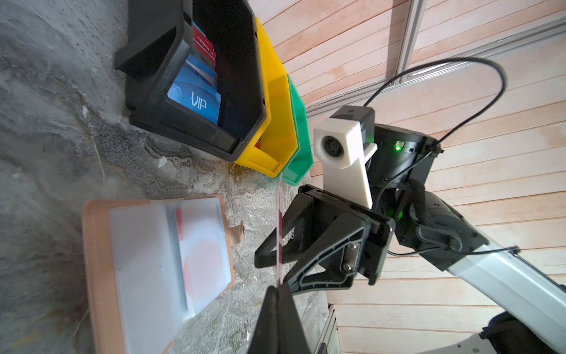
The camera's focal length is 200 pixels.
Query: Which one's nearer, the red circle near <203, 260> or the card holder near <91, 260>? Tell me briefly.
Result: the card holder
Query: Which one's nearer, the blue card near <196, 98> or the black bin near <159, 77>? Tell me briefly.
Result: the black bin
Query: Which one's nearer, pixel <440, 288> or pixel <89, 248>? Tell me briefly.
Result: pixel <89, 248>
Query: Which one's nearer, pixel <442, 158> or pixel <223, 45>? Tell me briefly.
Result: pixel <223, 45>
Query: Which one's nearer, pixel <247, 94> or pixel <91, 112>? Tell me briefly.
Result: pixel <91, 112>
Query: Say whether pixel <471, 198> is located less than 1 meter from the camera that shot this. Yes or no?
Result: yes
